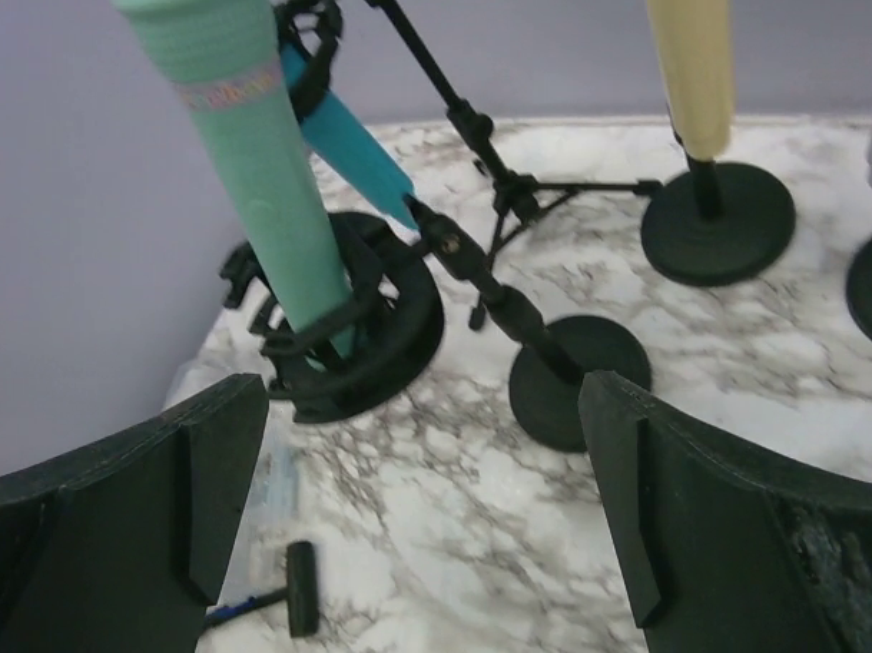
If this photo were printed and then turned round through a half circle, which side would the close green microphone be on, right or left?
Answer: right
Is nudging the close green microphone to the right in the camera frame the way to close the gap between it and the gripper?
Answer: yes
